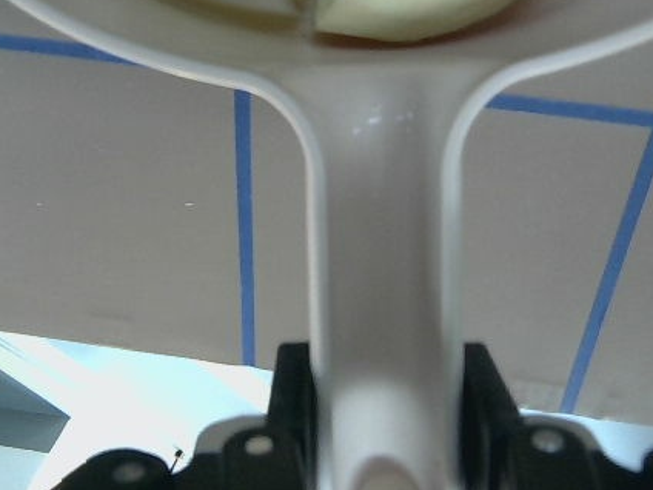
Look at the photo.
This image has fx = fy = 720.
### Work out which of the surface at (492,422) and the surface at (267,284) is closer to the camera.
the surface at (492,422)

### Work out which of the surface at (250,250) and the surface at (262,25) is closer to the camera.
the surface at (262,25)

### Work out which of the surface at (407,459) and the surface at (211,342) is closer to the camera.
the surface at (407,459)

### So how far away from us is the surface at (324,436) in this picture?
14.6 centimeters

